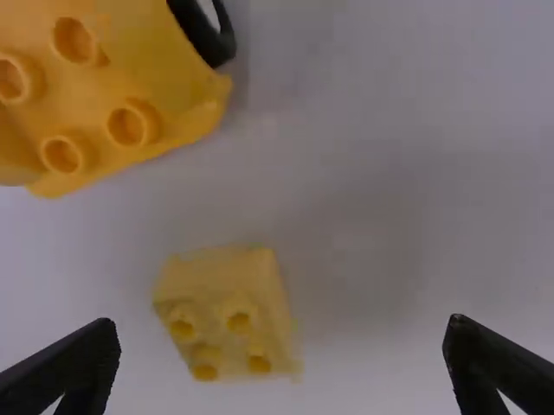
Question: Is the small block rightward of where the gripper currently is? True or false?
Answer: False.

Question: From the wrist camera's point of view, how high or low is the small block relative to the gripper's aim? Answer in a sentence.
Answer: The small block is 0.8 cm up.

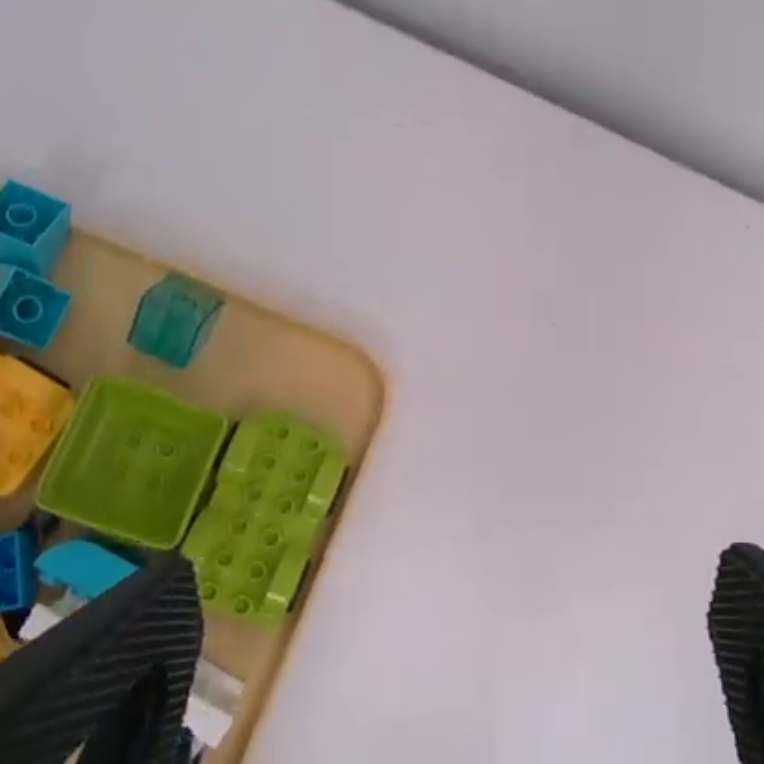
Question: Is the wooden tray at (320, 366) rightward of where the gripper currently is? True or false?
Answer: False.

